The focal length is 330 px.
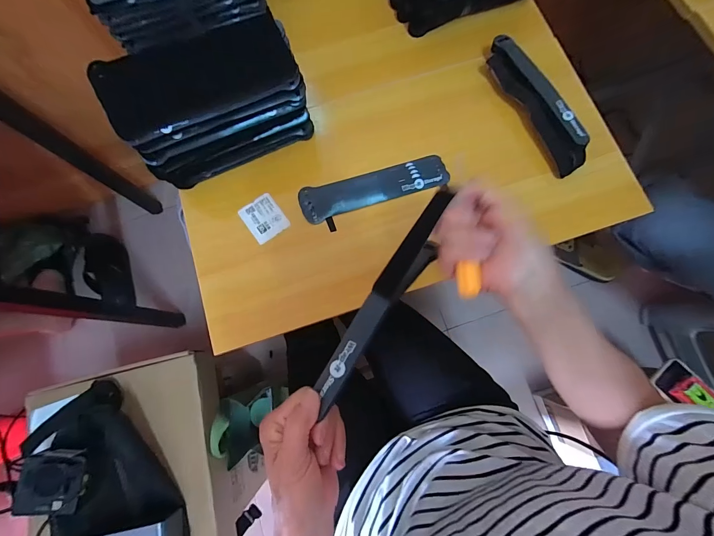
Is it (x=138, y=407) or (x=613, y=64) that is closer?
(x=138, y=407)

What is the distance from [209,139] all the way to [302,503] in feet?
1.27

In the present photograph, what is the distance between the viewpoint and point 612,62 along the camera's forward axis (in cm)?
95.3

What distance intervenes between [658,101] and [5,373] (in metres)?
1.87

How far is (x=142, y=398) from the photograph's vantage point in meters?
0.53

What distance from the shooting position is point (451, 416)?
0.44m

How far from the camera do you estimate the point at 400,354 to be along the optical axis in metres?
0.53

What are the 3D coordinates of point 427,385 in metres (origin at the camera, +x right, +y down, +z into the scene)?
(0.108, 0.180, 0.504)

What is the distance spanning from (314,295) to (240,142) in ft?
0.72

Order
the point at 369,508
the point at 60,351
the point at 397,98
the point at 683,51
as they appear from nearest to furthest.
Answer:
1. the point at 369,508
2. the point at 397,98
3. the point at 683,51
4. the point at 60,351

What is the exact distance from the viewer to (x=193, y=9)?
0.43m

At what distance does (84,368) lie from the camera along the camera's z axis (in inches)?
41.03

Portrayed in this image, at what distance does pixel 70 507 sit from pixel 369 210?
57.5 centimetres

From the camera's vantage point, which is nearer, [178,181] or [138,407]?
[178,181]

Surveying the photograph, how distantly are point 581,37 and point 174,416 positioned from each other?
1.46m

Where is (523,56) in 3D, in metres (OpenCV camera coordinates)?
(0.225, -0.286, 0.445)

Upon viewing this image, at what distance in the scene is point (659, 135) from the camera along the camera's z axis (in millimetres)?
827

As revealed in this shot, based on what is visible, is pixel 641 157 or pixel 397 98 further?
pixel 641 157

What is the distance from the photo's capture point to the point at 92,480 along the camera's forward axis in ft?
1.64

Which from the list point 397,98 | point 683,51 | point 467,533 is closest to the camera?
point 467,533

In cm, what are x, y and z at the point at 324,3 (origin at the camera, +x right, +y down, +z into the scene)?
(-5.2, -42.3, 52.6)

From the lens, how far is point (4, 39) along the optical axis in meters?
0.54

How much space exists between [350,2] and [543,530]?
692 mm
